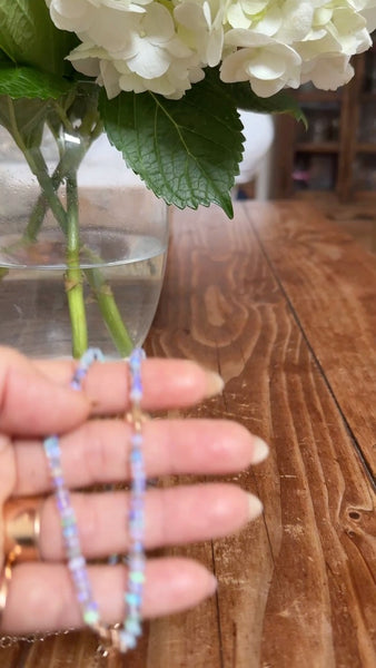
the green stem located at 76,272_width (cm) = 0.7
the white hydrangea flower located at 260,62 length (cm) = 3.8
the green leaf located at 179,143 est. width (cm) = 6.4
